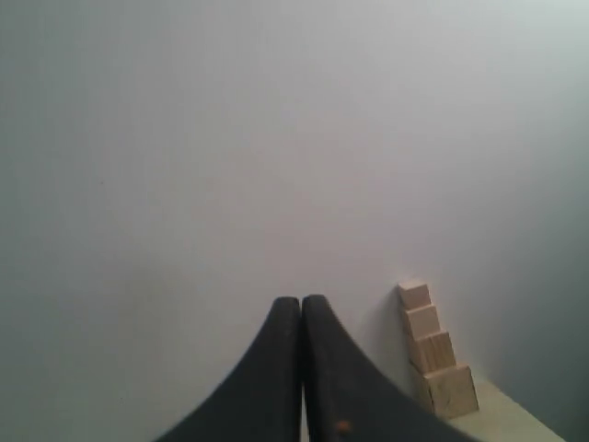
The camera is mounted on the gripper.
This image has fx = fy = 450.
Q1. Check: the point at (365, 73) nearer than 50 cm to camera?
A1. no

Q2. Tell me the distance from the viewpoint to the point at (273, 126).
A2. Estimated at 75.9 cm.

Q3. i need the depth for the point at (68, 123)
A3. It's about 72.2 cm away.

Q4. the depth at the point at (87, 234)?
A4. Its depth is about 73.3 cm.

